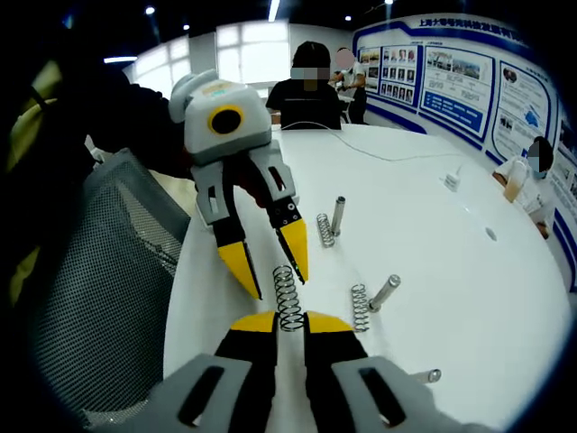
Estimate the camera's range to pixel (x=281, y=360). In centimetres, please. 14.2 centimetres
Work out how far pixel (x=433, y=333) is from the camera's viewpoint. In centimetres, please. 14.2 centimetres
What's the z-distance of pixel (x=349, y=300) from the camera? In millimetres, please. 187 millimetres
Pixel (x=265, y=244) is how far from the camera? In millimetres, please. 246 millimetres
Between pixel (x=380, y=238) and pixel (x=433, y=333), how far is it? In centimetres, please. 15.2 centimetres
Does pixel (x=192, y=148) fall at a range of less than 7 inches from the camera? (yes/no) yes
